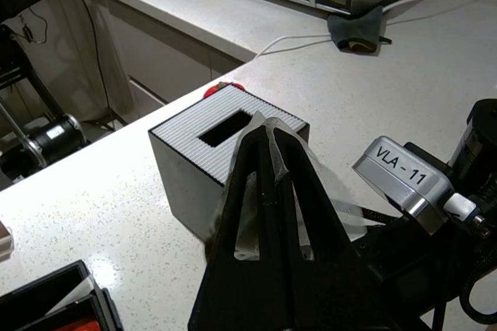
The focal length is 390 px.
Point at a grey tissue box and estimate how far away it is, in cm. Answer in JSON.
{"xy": [192, 139], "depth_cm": 42.6}
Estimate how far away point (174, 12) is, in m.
1.035
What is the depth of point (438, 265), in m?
0.250
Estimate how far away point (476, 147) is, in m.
0.212
